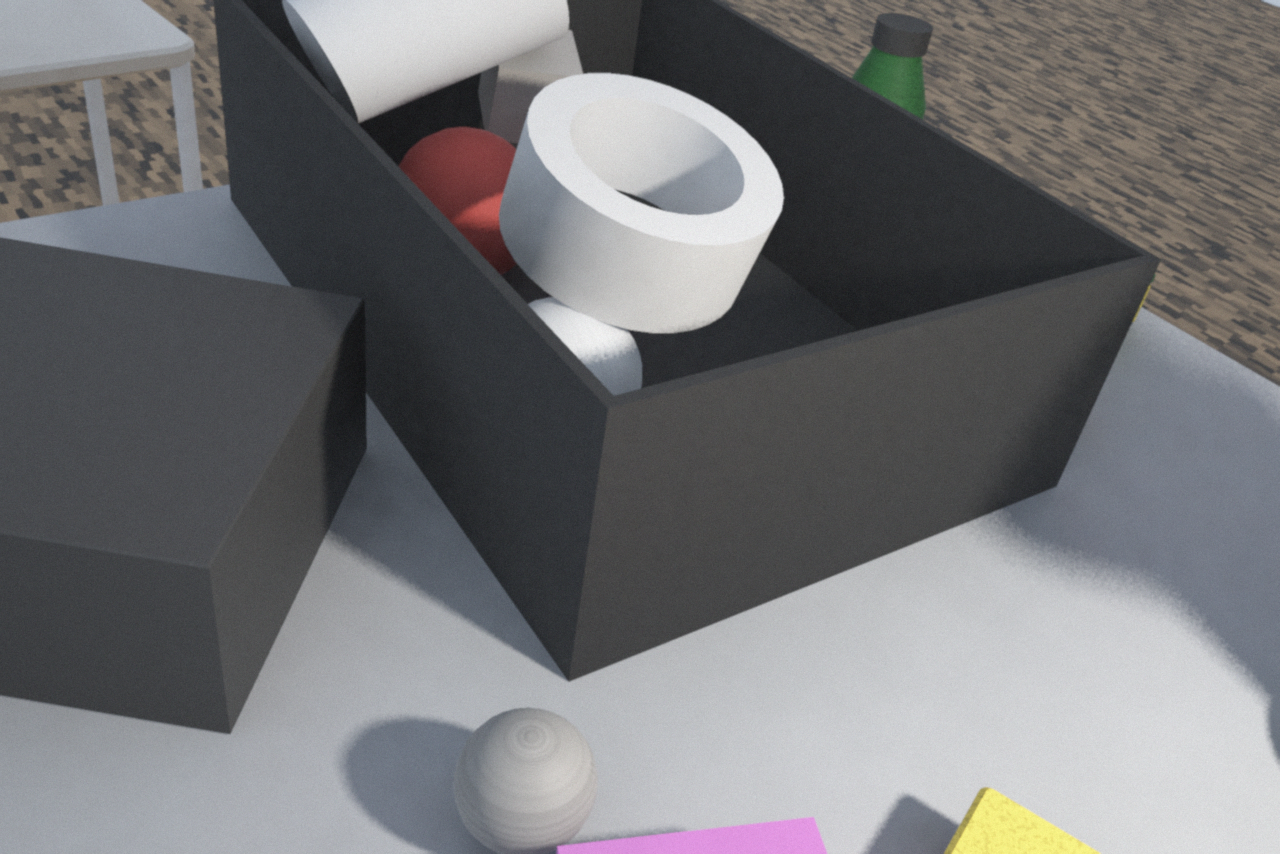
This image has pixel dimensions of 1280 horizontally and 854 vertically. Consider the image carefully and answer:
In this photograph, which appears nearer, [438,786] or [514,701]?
[438,786]

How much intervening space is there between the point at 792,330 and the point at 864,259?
5.2 cm

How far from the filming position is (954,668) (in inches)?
17.12

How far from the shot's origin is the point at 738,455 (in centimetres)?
38.2

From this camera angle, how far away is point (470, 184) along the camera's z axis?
54.9cm

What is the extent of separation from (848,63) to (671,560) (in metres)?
3.216

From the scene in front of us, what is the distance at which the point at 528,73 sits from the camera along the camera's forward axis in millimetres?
571

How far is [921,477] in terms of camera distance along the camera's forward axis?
458 millimetres

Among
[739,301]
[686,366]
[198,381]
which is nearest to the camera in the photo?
[198,381]

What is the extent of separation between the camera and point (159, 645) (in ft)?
1.137

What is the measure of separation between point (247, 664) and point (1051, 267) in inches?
14.23

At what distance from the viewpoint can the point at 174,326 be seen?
413 millimetres

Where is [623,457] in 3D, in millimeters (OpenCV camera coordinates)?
(-5, 9, 350)

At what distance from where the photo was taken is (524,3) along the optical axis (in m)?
0.526

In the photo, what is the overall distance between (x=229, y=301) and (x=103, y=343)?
0.158 feet

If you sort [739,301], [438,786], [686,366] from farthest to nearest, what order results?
[739,301]
[686,366]
[438,786]

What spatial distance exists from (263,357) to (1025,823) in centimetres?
29.3

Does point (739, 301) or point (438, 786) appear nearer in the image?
point (438, 786)

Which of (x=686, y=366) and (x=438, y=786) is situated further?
(x=686, y=366)

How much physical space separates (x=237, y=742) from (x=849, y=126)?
40.6 cm

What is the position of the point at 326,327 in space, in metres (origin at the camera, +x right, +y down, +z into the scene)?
(-0.115, -0.037, 0.425)

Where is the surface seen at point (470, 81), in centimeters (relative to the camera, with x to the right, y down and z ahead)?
(-9.9, -20.2, 67.6)

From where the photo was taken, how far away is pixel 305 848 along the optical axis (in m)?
0.343
